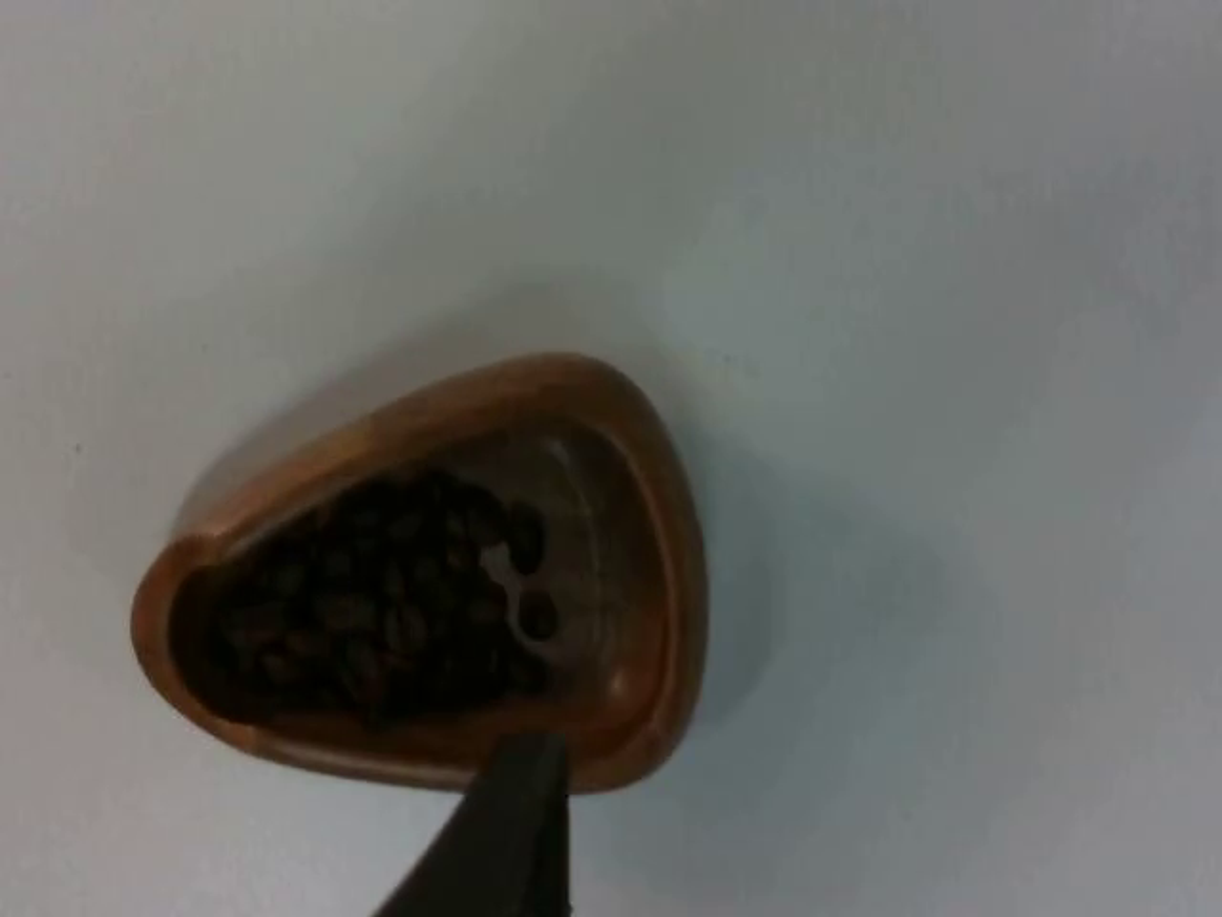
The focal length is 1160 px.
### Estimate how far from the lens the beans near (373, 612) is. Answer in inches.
approx. 8.0 inches

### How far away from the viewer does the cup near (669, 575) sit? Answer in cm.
approx. 20.2 centimetres

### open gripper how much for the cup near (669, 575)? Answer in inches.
approx. 3.7 inches

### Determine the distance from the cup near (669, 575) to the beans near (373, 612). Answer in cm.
approx. 5.2 centimetres

